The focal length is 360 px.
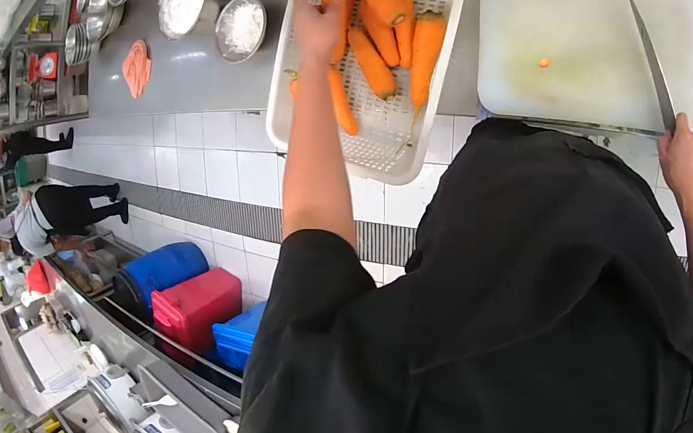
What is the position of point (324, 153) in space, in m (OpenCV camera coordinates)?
(-0.030, -0.082, 0.468)

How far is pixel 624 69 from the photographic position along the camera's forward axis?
41.0 centimetres

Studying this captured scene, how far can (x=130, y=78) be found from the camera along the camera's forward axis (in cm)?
98.4

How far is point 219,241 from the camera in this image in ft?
8.036

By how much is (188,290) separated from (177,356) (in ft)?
1.405

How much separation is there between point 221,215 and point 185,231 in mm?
437

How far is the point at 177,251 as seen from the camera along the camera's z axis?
2.473 m

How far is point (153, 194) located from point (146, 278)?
84.0 centimetres

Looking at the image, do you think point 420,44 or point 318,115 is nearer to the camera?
point 318,115

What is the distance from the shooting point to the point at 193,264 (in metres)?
2.312

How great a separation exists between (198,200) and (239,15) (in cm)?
192.4

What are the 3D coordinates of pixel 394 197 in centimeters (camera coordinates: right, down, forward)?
(22.4, -9.1, 168.1)

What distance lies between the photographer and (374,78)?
607 millimetres

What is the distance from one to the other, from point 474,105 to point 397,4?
0.220 meters

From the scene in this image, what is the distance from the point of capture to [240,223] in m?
2.306

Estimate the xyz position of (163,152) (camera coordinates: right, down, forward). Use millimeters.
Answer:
(-1433, -458, 2494)

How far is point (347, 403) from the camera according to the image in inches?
7.89

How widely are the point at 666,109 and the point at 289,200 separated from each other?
0.585 m

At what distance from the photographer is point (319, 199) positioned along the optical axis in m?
0.449
